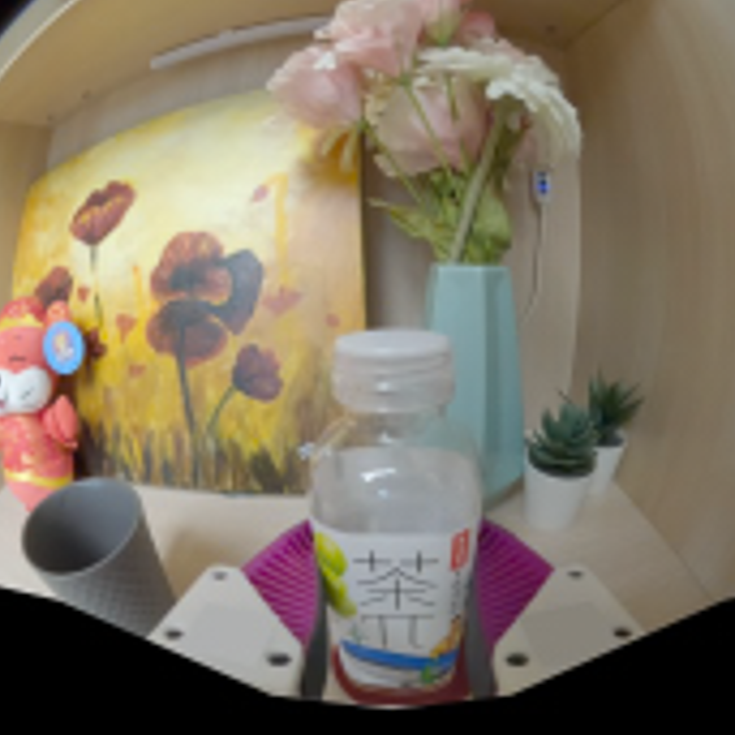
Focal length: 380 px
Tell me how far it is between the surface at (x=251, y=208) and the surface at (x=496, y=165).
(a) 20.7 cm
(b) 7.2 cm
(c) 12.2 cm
a
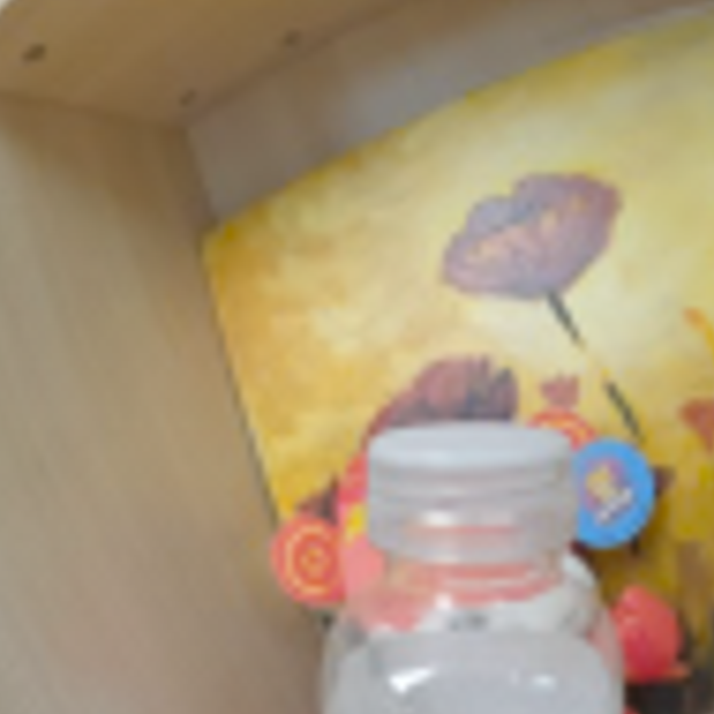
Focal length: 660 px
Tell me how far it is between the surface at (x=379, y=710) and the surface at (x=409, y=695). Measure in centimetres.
0.6 cm
